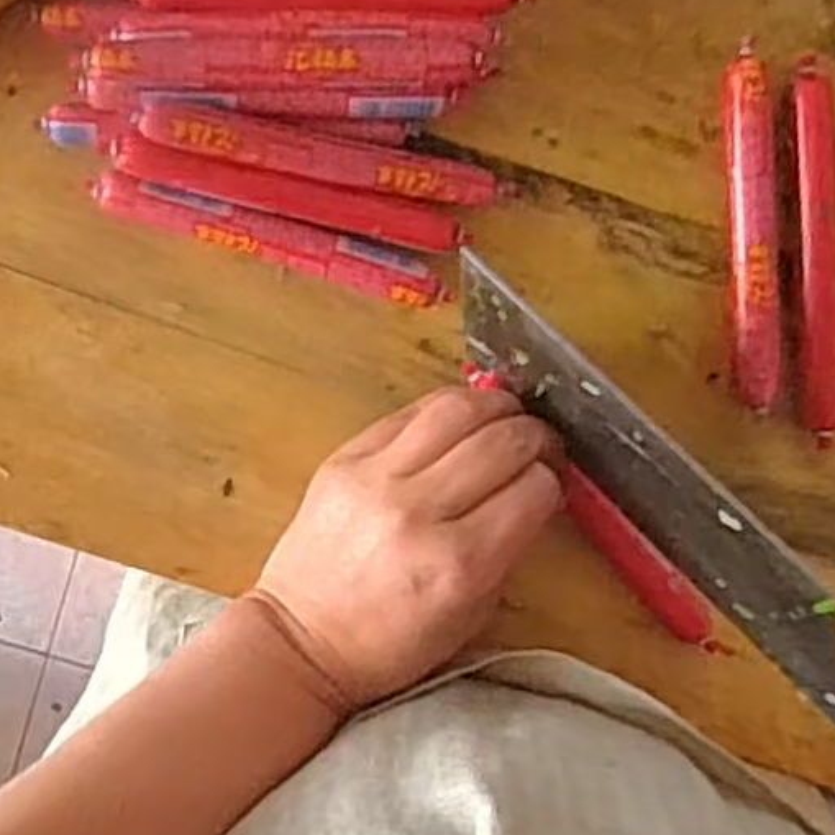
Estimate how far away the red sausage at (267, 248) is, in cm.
42.3
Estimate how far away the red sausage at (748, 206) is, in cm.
42.3
